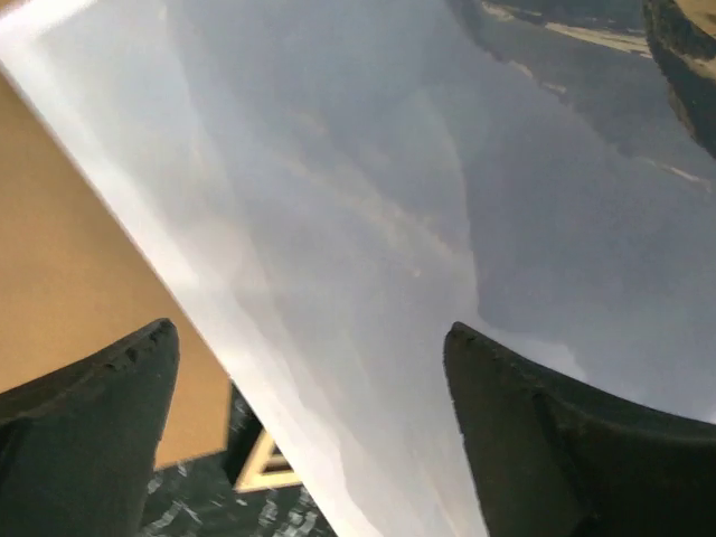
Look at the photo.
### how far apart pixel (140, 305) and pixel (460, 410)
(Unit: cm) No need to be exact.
About 19 centimetres

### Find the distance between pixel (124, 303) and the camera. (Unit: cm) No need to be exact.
About 25 centimetres

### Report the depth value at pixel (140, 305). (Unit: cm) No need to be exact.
About 26 centimetres

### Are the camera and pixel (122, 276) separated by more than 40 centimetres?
No

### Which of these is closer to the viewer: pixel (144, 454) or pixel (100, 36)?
Pixel (144, 454)

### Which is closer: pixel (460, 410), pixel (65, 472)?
Pixel (65, 472)

